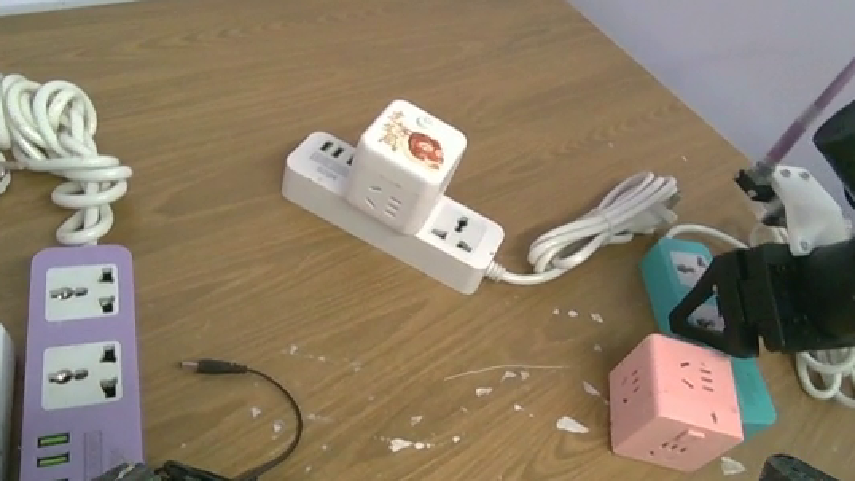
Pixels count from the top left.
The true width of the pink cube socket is 8 centimetres.
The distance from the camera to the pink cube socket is 36 centimetres.
